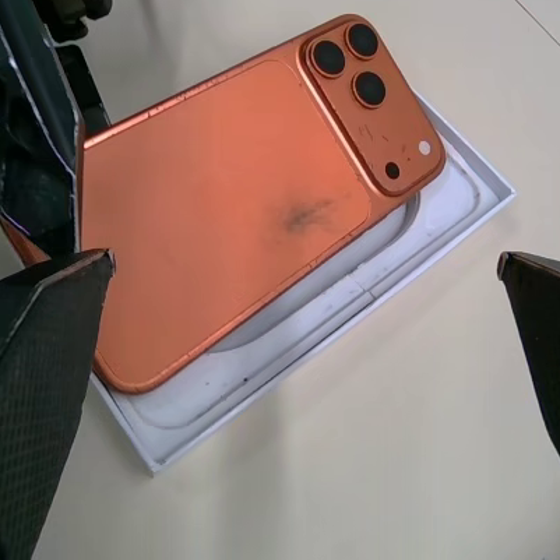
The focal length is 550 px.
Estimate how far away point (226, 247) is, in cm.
18.3
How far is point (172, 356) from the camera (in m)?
0.171
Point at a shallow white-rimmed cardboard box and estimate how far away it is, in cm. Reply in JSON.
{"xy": [166, 421], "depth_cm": 18.6}
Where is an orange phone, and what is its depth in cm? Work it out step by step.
Position in the image: (228, 189)
Opposite edges: (173, 96), (288, 286)
Span in pixels = sqrt((288 - 173)^2 + (286 - 96)^2) = 222 px
True span ≈ 7.5 cm
Distance from the camera = focal length * true span / span in pixels = 550 * 7.5 / 222 = 18.6 cm
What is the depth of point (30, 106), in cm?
10.0
